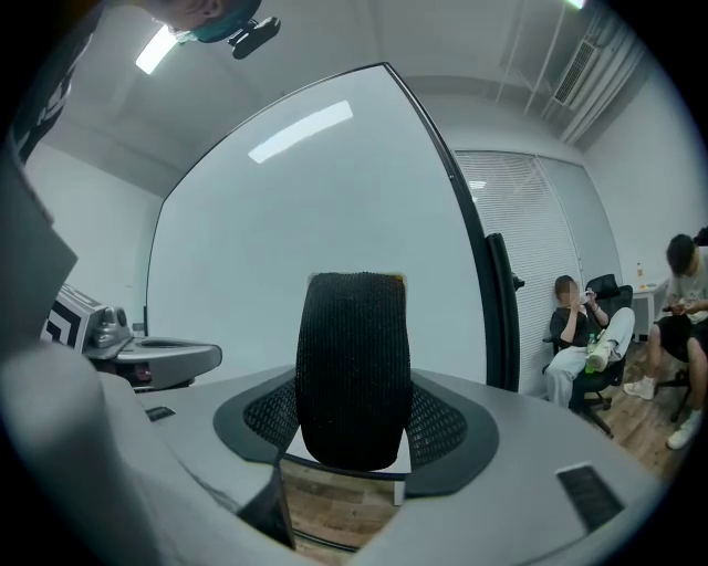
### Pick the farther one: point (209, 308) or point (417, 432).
point (209, 308)

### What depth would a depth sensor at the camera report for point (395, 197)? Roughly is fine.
approximately 8 inches

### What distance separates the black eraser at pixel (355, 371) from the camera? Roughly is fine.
approximately 3 inches

